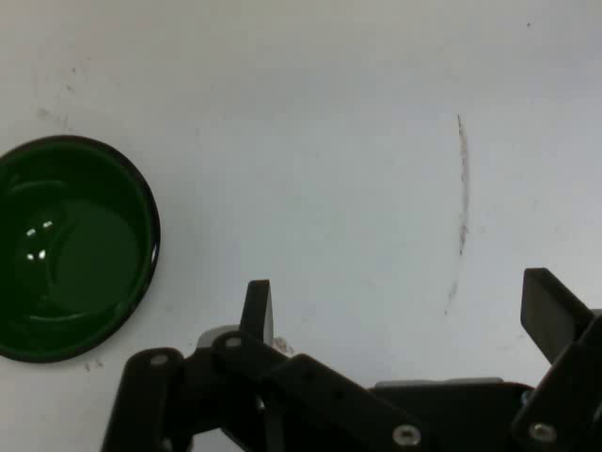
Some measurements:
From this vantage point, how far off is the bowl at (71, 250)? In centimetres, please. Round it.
39 centimetres
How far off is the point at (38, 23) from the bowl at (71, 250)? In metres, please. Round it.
0.19 metres
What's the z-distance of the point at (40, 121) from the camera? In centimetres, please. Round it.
43 centimetres
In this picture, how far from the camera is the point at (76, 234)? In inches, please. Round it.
15 inches
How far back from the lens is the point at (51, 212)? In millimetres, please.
395 millimetres
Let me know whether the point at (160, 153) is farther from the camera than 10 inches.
yes
